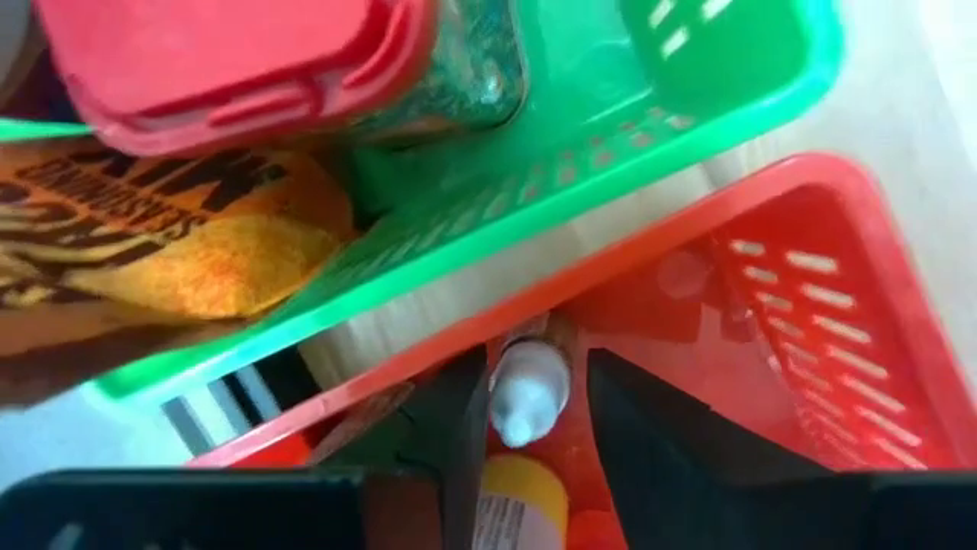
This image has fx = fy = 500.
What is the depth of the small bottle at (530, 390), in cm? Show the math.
Physical size ≈ 2.2 cm
Endpoints: (525, 443), (535, 340)
Apparent size = √((535 − 525)² + (443 − 340)²) = 103 px
Depth = focal length × physical size ÷ apparent size = 500 × 2.2 ÷ 103 = 10.7 cm
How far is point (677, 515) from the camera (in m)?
0.066
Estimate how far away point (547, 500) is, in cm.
14.0
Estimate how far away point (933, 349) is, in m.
0.070
